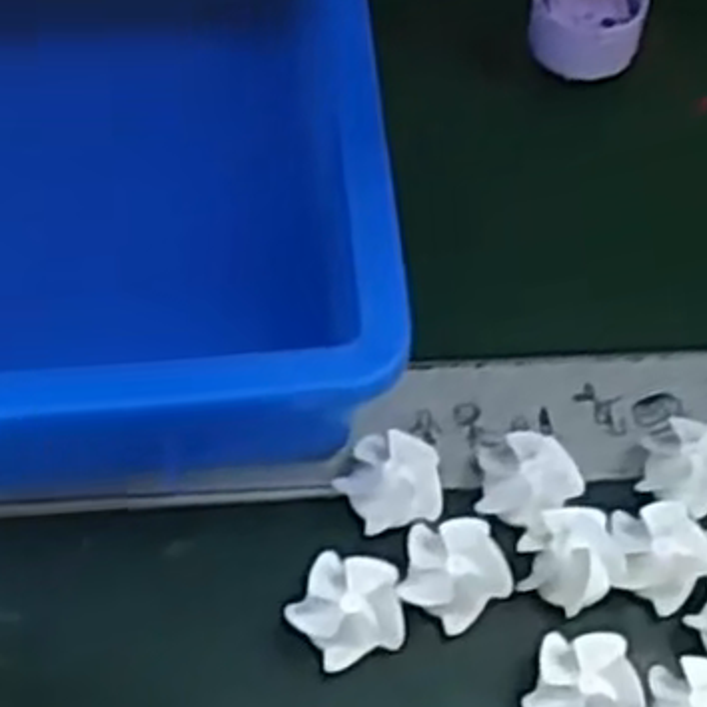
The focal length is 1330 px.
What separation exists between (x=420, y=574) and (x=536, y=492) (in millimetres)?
46

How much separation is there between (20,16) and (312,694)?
1.630ft

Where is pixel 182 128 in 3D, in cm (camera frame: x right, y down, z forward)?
(-10.0, -13.2, 78.4)

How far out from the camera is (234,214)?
0.795 m

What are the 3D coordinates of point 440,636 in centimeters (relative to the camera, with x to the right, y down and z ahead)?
(2.7, 8.8, 41.4)

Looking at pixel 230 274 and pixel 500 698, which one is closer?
pixel 500 698

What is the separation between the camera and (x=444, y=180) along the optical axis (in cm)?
108.6

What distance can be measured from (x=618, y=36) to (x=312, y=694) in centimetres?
29.4

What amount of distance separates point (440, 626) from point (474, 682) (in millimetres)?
20

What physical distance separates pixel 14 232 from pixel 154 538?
0.373 m

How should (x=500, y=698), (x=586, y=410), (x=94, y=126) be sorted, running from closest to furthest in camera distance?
(x=500, y=698), (x=586, y=410), (x=94, y=126)

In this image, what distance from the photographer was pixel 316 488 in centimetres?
43.8

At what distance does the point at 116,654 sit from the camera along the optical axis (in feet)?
1.356

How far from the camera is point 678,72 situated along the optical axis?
3.258 feet

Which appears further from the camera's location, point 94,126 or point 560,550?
point 94,126

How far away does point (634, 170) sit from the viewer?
102.7 centimetres

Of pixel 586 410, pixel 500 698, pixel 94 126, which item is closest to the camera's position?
pixel 500 698

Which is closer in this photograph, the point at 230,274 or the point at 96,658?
the point at 96,658

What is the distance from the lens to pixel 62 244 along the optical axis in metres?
0.766

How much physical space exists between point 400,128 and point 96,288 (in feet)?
1.293

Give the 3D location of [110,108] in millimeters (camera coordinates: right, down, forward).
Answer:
(-139, -141, 773)

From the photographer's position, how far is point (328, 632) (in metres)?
0.401

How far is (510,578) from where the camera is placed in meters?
0.415
